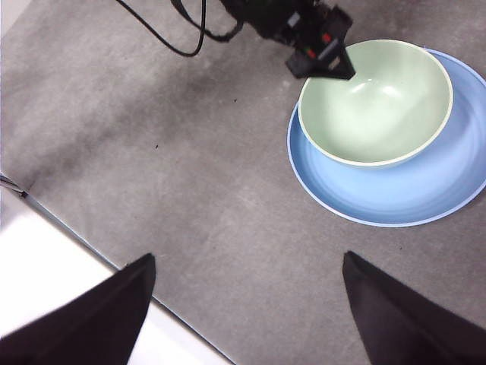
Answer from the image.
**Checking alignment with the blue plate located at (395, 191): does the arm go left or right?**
Right, no doubt.

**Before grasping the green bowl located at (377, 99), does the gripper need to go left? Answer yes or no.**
no

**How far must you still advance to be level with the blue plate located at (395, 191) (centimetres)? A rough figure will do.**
Approx. 21 cm.

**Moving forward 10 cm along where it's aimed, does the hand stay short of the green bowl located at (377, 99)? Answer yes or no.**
yes

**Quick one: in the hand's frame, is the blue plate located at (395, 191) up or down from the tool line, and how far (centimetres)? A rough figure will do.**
It's 6 cm down in the gripper's frame.

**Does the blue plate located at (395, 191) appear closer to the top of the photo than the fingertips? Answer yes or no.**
Yes.

